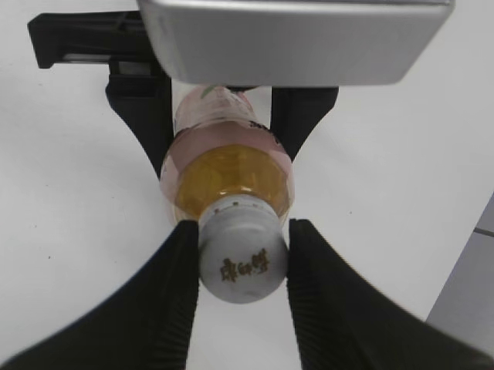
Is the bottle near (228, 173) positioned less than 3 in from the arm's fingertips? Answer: yes
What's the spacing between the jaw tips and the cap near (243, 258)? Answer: Estimated at 0.009 m.
